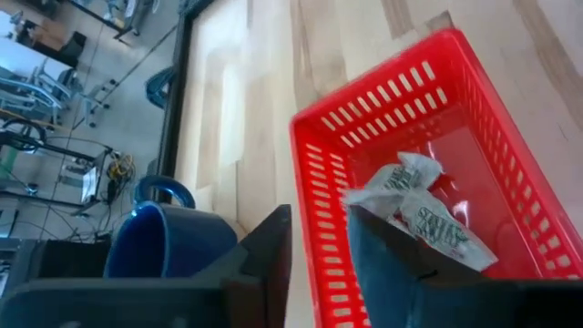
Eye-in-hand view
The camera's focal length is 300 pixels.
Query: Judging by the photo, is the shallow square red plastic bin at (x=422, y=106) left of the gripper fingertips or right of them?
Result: right
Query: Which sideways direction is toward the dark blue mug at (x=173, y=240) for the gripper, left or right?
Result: left
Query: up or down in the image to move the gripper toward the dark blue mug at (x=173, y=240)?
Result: down
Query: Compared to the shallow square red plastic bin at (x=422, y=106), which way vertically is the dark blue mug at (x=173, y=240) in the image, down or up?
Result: down
